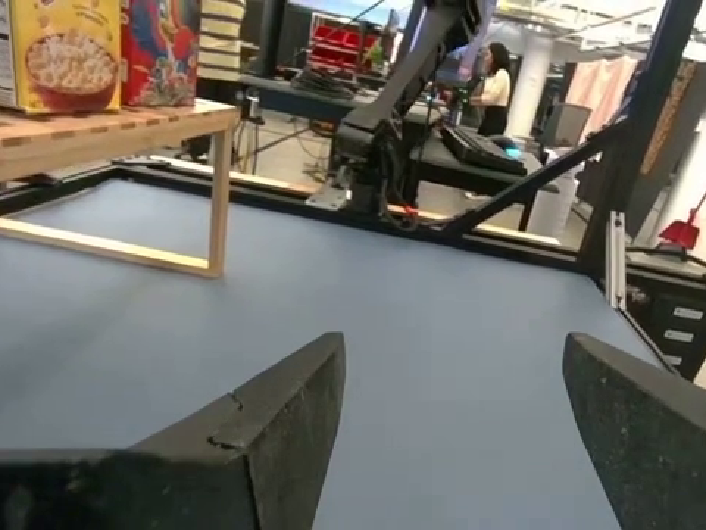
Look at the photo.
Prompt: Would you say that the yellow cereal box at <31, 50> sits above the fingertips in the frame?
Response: Yes

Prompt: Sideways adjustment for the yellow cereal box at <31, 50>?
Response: Left: 19 centimeters

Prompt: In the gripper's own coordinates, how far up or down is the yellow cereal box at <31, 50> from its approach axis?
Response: Up: 8 centimeters

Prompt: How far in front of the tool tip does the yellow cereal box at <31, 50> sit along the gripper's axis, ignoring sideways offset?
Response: 15 centimeters

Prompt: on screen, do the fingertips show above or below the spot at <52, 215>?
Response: Below

